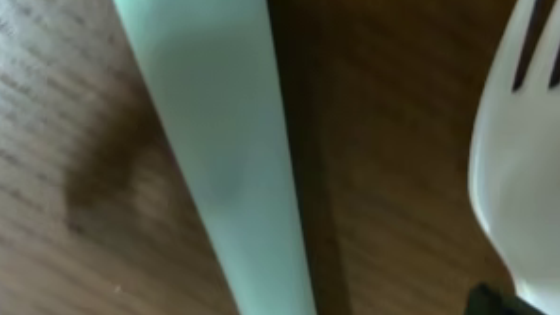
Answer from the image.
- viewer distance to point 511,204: 11.3 cm
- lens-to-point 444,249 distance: 11.8 cm
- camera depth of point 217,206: 10.4 cm
